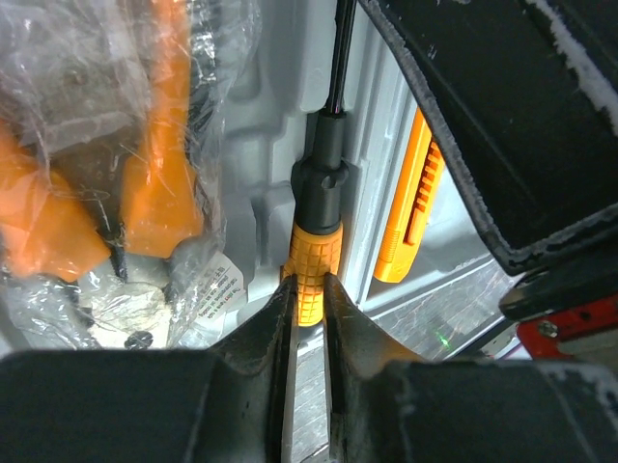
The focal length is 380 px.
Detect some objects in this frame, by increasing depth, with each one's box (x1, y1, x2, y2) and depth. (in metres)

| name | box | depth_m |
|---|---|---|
| clear plastic bag | [0, 0, 260, 348] | 0.075 |
| orange plastic tool | [0, 121, 110, 282] | 0.080 |
| orange plastic tool | [121, 0, 204, 259] | 0.091 |
| gray plastic tool case | [0, 0, 492, 353] | 0.111 |
| orange plastic tool | [374, 109, 444, 283] | 0.153 |

